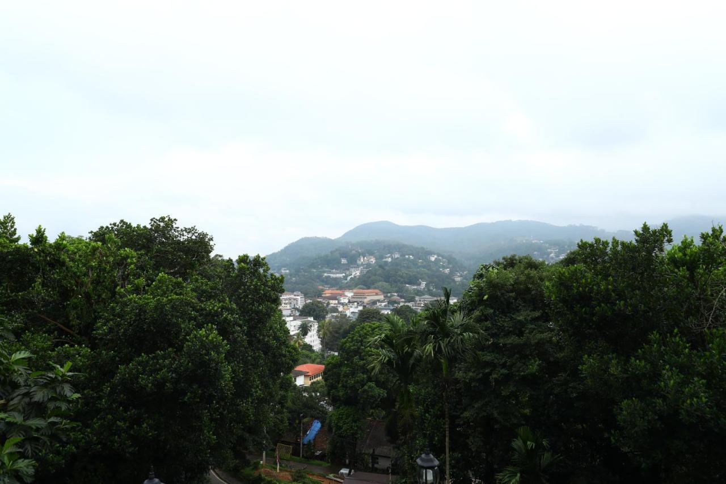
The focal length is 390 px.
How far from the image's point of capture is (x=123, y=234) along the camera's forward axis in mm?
15406

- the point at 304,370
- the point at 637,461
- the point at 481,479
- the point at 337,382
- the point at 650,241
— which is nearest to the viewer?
the point at 637,461

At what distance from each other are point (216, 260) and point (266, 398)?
50.8 ft

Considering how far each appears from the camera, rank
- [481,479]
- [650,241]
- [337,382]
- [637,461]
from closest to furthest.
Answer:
[637,461] → [650,241] → [481,479] → [337,382]

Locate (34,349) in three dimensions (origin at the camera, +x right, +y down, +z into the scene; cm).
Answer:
(-743, 242, 891)

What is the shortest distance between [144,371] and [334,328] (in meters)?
60.4

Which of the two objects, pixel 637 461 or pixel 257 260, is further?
pixel 257 260

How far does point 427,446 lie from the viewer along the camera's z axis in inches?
435

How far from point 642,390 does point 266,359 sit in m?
10.7

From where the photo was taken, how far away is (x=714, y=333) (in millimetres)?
7254

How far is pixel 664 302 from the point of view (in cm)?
823

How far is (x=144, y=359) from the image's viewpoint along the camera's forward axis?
29.5ft

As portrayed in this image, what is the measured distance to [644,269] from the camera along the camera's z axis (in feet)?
29.2

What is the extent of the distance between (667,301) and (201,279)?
1259 cm

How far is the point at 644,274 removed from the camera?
8.90 meters

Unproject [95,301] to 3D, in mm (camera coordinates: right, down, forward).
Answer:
(-7413, 1647, 10914)

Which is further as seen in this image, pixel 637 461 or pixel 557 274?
pixel 557 274

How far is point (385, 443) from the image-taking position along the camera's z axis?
2291cm

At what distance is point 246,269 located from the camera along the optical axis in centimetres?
1256

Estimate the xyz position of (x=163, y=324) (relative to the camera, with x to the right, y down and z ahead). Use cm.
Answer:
(-497, 205, 984)

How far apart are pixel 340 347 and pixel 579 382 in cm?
1703

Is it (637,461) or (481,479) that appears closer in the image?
(637,461)

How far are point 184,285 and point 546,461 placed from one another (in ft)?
36.0
